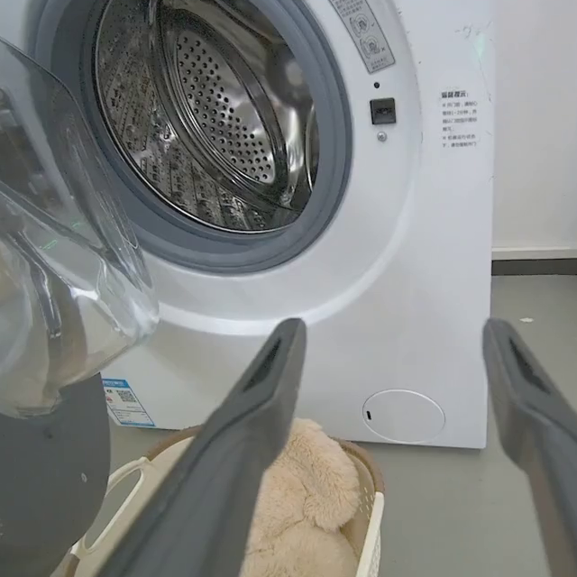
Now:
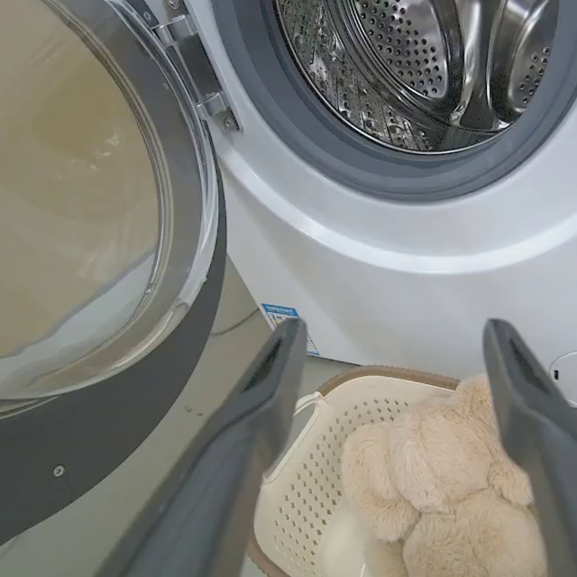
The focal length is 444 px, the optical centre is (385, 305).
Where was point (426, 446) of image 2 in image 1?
hidden
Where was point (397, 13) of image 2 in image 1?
[226, 111]
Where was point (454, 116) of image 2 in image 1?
[284, 198]
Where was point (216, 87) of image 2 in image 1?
[38, 172]
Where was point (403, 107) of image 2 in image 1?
[237, 190]
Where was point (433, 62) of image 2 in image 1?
[261, 153]
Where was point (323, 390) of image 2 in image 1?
[150, 455]
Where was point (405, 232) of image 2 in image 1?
[226, 299]
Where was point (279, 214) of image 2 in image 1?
hidden
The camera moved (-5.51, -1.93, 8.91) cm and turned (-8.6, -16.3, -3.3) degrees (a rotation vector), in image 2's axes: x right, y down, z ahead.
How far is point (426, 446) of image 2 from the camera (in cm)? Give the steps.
Same point in image 1: hidden, so can't triangulate
Estimated depth ≈ 41.7 cm
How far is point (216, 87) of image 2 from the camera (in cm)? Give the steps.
Same point in image 1: (38, 172)
Lens distortion: too large to triangulate
Estimated depth ≈ 46.6 cm
